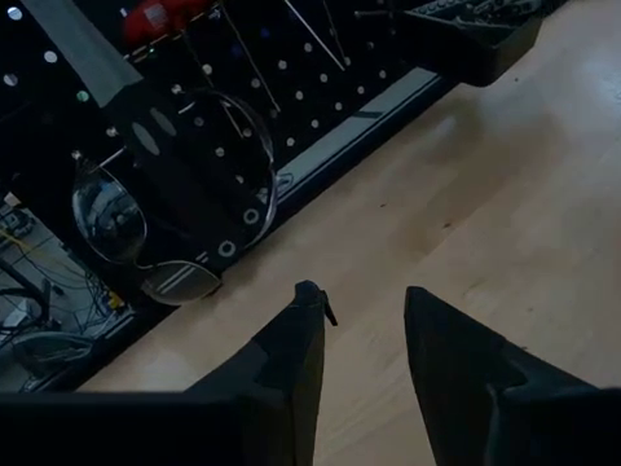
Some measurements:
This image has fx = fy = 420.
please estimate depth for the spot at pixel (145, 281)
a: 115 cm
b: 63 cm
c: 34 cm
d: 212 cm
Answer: c
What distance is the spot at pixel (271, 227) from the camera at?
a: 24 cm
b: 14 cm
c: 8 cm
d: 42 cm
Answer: d
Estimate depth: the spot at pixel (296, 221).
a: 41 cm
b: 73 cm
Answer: a
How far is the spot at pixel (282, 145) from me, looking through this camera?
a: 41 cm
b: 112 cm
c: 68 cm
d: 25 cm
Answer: a
